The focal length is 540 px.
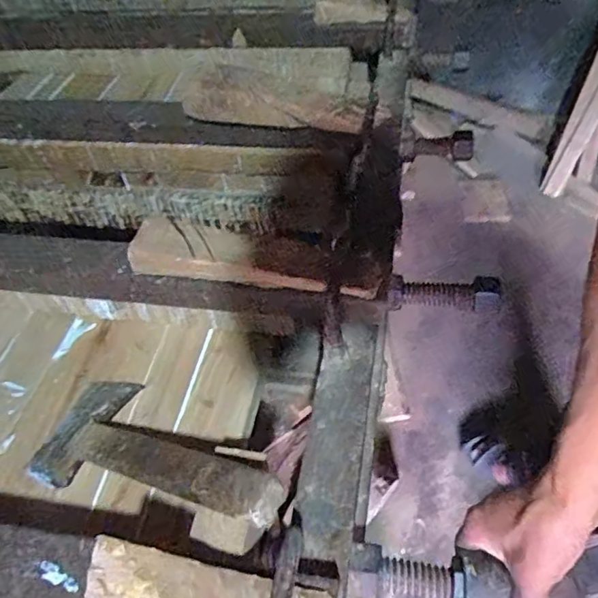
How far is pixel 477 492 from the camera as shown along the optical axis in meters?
1.24

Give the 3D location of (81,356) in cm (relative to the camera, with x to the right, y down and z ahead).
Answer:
(-25.5, 6.7, 62.9)

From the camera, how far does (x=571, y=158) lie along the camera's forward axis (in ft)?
5.67

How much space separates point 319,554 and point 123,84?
0.97 m

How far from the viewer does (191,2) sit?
46.08 inches

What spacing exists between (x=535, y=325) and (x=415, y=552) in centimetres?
72.4

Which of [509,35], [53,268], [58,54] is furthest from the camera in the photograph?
[509,35]

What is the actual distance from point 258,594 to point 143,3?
46.66 inches

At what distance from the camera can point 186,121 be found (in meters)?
0.77

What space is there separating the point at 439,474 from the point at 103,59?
3.708 ft

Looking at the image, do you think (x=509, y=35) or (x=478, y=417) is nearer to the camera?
(x=478, y=417)

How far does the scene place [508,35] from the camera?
1.71 m

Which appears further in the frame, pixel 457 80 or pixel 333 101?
pixel 457 80

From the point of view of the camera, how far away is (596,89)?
1629mm

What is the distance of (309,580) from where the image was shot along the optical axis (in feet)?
1.22

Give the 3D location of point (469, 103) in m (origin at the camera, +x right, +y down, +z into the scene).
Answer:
(0.566, -0.647, 1.783)

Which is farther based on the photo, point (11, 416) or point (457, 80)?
point (457, 80)

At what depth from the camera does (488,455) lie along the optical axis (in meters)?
1.21

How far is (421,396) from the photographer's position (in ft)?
4.52

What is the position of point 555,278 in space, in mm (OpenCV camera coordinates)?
(745, -58, 1561)

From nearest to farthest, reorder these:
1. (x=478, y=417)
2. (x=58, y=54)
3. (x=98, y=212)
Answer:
(x=98, y=212) → (x=58, y=54) → (x=478, y=417)

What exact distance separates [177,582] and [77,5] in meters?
1.45

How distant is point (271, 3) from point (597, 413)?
1.07m
